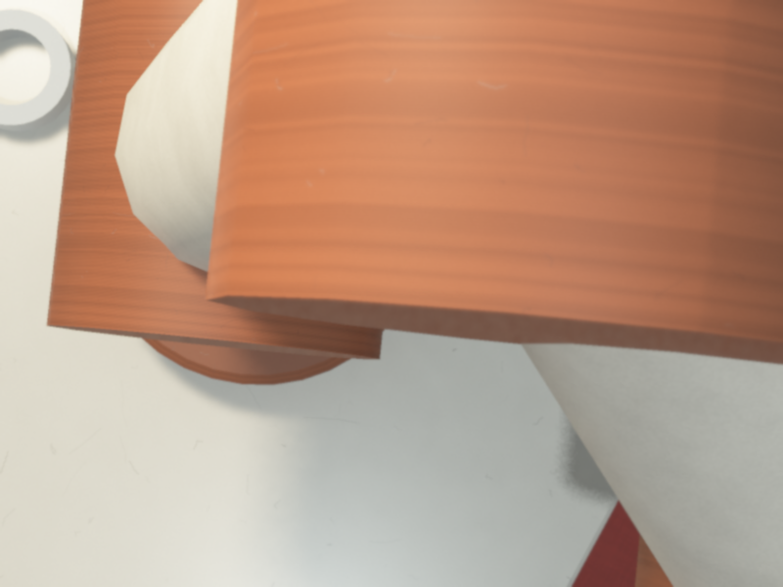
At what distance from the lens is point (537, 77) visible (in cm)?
22.7

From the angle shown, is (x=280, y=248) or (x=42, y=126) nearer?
(x=280, y=248)

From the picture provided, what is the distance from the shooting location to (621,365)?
1.001ft

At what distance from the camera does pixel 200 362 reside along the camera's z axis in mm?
745

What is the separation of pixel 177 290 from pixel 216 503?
10.17 inches

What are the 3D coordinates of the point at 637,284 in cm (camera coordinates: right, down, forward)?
(3.0, -0.1, 22.5)

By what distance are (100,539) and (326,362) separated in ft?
0.413

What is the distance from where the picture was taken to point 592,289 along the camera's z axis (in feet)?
0.739

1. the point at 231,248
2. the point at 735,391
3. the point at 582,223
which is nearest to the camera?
the point at 582,223

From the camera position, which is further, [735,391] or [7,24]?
[7,24]

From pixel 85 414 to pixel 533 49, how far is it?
0.576 metres

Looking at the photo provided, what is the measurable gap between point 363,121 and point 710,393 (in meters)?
0.099

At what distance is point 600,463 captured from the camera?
36.0cm

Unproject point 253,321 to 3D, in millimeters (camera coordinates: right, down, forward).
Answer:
(-40, 8, 536)

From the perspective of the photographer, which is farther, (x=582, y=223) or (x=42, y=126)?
(x=42, y=126)

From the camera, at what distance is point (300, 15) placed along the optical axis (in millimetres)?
248

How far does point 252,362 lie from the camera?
74.5cm

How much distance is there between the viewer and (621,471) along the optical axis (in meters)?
0.352

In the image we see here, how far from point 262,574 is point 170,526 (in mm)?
44

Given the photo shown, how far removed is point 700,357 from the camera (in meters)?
0.298

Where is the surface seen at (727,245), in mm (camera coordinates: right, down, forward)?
(42, -6, 227)

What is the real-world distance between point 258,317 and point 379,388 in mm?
248

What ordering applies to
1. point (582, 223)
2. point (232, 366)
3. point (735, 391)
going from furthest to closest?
point (232, 366) > point (735, 391) > point (582, 223)
